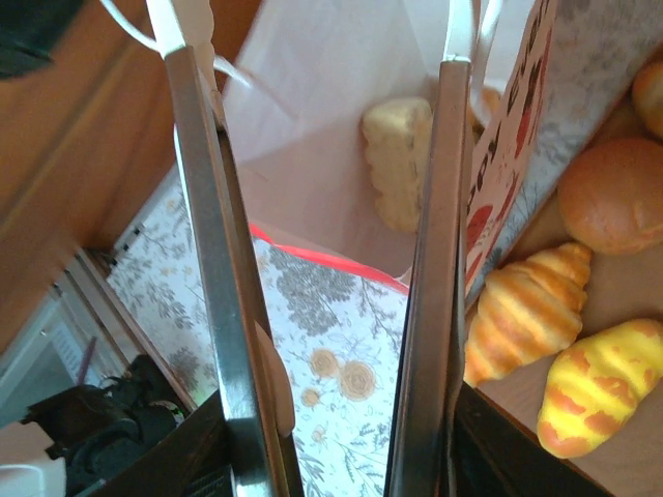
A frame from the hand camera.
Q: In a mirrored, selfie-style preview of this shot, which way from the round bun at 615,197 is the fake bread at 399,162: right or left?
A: right
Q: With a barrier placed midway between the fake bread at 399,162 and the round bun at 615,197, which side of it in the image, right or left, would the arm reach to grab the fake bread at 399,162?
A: left
